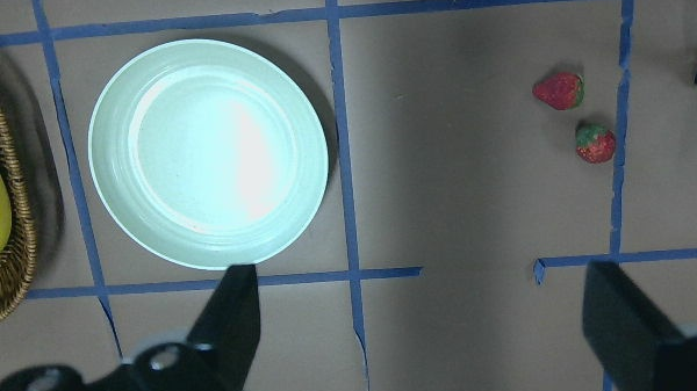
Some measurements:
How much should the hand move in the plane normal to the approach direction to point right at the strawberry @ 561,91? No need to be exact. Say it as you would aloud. Twelve centimetres right, three centimetres up
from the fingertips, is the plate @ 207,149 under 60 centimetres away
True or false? True
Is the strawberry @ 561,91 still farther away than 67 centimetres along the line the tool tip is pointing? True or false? False
